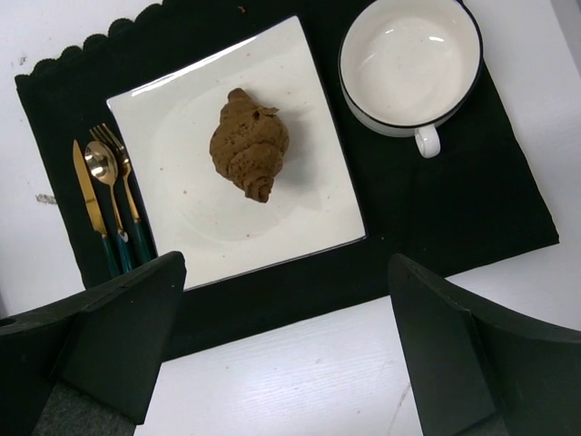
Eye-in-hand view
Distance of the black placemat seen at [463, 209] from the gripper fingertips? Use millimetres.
219 millimetres

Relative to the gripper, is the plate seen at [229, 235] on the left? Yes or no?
yes

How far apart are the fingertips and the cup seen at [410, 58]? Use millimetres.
238 millimetres

